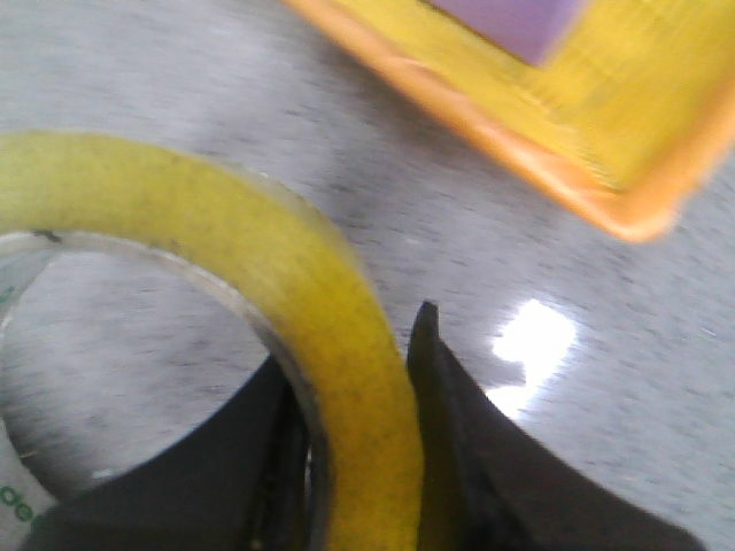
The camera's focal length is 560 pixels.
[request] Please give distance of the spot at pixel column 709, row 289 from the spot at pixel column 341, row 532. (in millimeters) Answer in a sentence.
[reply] The spot at pixel column 341, row 532 lies at a distance from the spot at pixel column 709, row 289 of about 204 millimeters.
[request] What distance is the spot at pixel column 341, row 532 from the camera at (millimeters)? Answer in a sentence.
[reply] The spot at pixel column 341, row 532 appears at a camera distance of 89 millimeters.
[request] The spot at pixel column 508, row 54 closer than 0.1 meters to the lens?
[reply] No
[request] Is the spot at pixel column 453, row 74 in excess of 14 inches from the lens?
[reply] No
